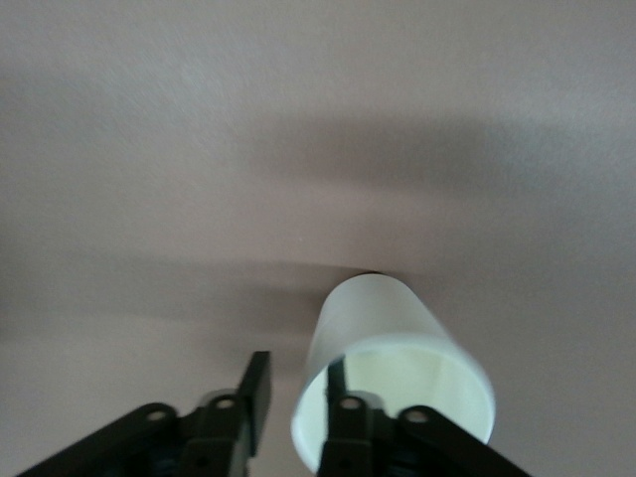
The range from the camera to the surface at 418,41 is 18.2 centimetres.
The range from the camera to the surface at 609,163 is 20.0 centimetres.
The range from the camera to the surface at 554,141 is 19.7 centimetres.
The range from the camera to the surface at 73,322 is 22.5 centimetres.
The range from the camera to the surface at 568,406 is 24.6 centimetres.
The range from the camera to the surface at 32,52 is 18.2 centimetres.
The surface at 320,105 has a depth from the camera of 19.1 centimetres.
In the real scene, the surface at 609,163 and the surface at 418,41 are separated by 11.9 centimetres, point to point.
